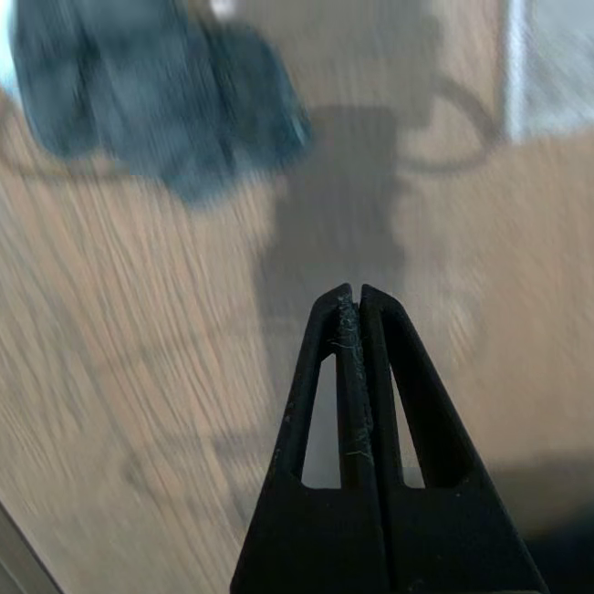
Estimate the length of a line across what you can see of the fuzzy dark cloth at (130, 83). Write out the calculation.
Physical size ≈ 14.6 cm
Opposite edges: (12, 42), (307, 145)
Size in the image = √((307 - 12)² + (145 - 42)²) = 312 px
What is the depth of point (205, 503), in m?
0.510
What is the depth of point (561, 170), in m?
0.349
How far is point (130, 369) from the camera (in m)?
0.421
